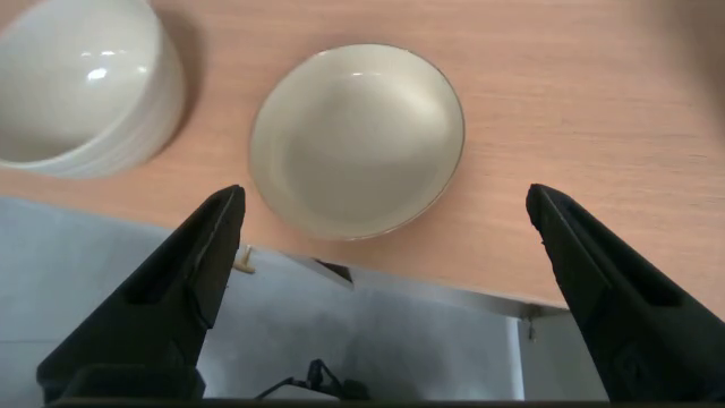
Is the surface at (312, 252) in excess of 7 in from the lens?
Yes

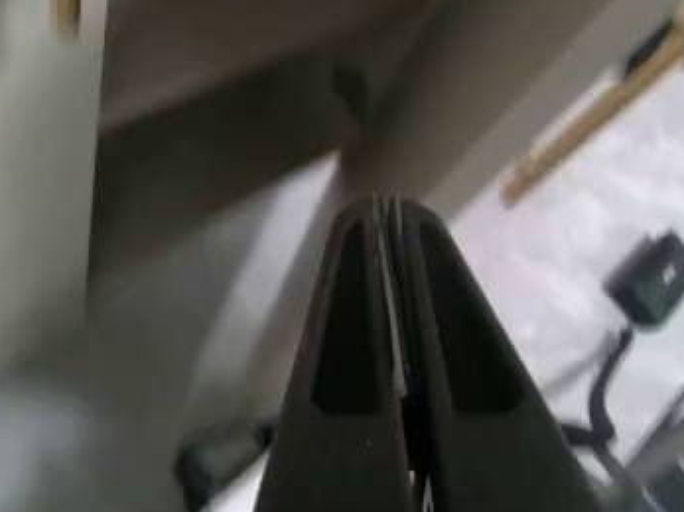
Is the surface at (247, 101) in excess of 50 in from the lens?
No

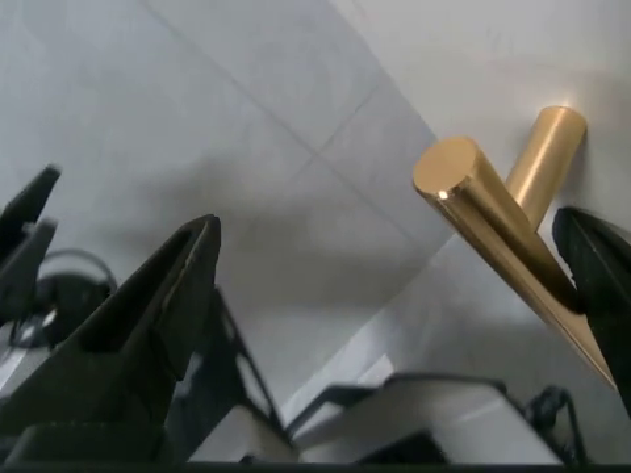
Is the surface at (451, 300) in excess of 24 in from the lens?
Yes

